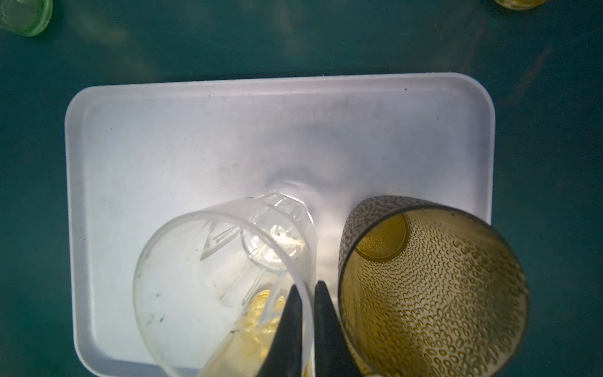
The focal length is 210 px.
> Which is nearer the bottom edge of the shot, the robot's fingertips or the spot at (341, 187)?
the robot's fingertips
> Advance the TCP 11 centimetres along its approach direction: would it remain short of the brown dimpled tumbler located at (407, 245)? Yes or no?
no
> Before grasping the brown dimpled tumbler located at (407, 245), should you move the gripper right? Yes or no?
yes
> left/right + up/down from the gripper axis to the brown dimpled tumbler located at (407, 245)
right: 8.8 centimetres / down: 3.8 centimetres
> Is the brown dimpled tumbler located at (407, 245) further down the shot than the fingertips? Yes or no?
no
